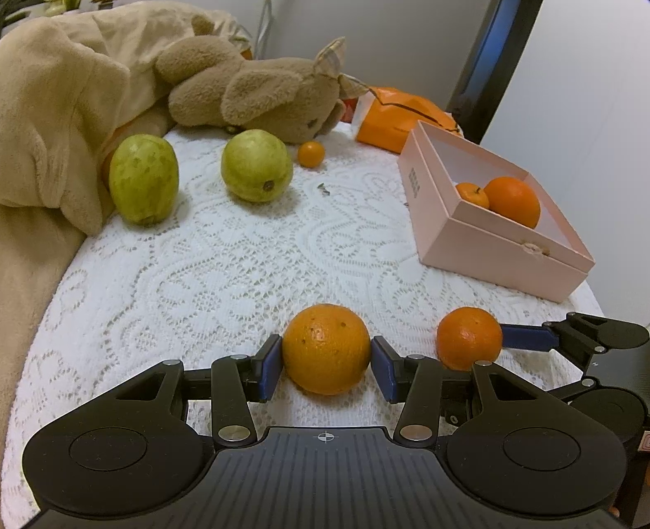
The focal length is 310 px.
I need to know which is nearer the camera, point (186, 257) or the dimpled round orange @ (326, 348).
the dimpled round orange @ (326, 348)

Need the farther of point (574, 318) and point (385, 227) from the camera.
point (385, 227)

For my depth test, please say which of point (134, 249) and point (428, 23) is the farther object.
point (428, 23)

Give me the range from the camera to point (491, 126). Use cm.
roughly 86.6 cm

